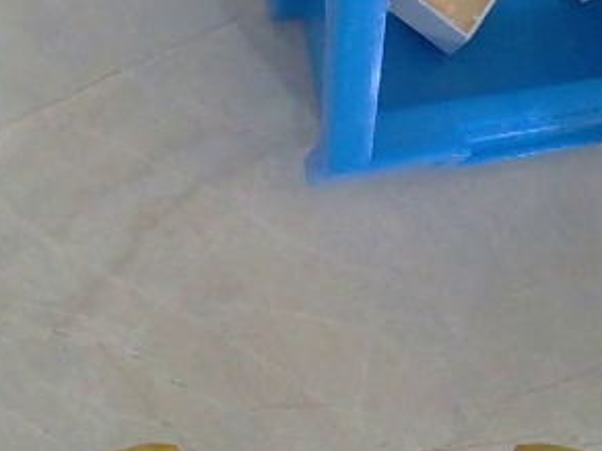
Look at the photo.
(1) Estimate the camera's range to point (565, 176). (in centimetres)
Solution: It's 28.1 centimetres away.
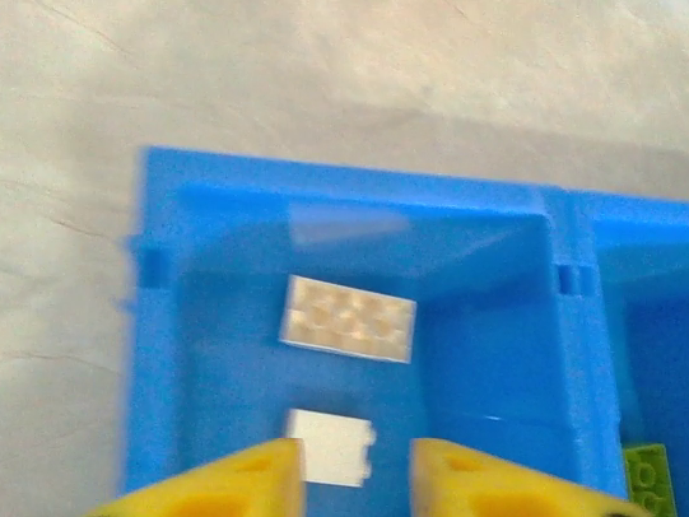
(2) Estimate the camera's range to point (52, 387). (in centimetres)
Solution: It's 22.3 centimetres away.
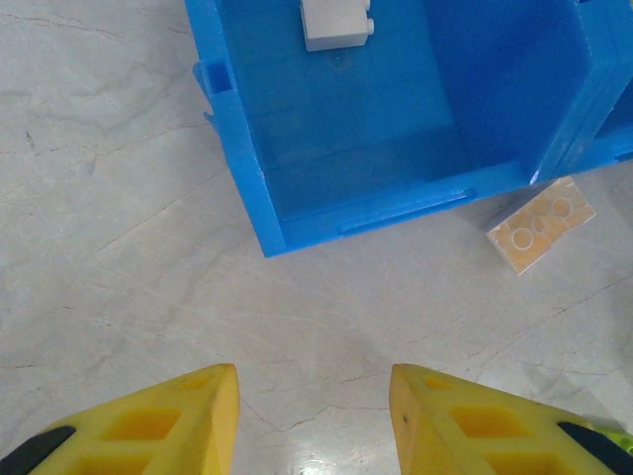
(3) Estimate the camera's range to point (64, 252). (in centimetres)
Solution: It's 24.0 centimetres away.
